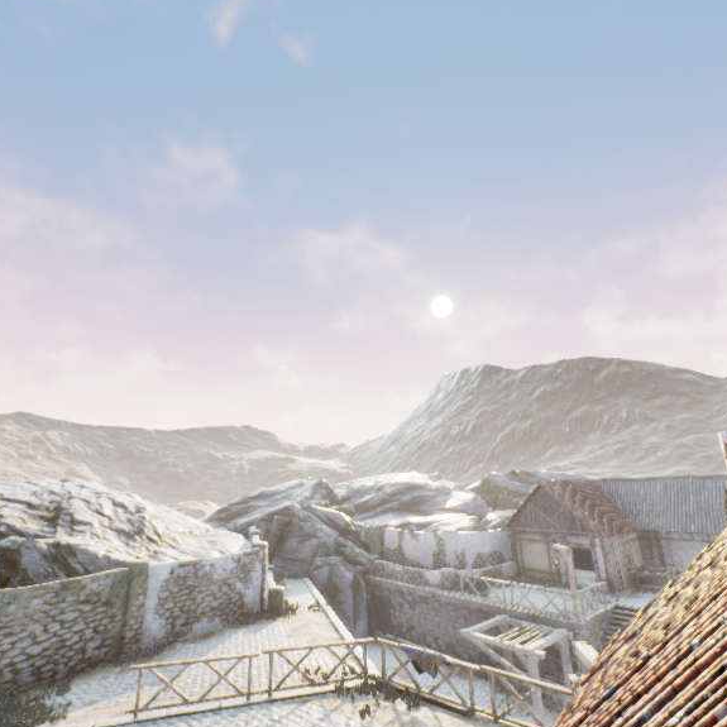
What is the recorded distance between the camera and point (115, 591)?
1464cm

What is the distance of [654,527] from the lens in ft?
80.5

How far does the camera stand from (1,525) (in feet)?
59.7

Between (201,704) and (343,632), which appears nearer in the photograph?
(201,704)

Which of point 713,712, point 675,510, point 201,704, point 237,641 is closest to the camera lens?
point 713,712

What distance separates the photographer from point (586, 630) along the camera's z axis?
17.7 meters

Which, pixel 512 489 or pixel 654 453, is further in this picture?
pixel 654 453

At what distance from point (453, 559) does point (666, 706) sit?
23745mm

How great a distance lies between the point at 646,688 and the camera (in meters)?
3.16

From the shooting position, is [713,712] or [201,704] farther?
[201,704]

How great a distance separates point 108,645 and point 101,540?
6465 mm

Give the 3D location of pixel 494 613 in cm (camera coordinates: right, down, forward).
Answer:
(664, 1278, 2028)

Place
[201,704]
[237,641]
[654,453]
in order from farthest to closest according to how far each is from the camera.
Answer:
[654,453], [237,641], [201,704]

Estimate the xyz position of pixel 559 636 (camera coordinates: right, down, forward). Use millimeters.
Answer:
(8145, 11457, 16688)

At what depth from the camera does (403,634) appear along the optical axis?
2375 centimetres

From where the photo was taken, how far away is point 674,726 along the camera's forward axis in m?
2.20

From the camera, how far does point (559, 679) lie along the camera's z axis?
1728cm

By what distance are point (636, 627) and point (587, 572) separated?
2637cm

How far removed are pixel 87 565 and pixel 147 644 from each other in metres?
3.99

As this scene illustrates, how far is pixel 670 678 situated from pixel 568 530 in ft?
79.8

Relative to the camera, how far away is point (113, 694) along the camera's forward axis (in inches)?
465

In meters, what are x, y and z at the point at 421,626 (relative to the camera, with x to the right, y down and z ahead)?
(3.34, 15.30, 23.06)

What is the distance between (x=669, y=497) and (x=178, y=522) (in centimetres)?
3358
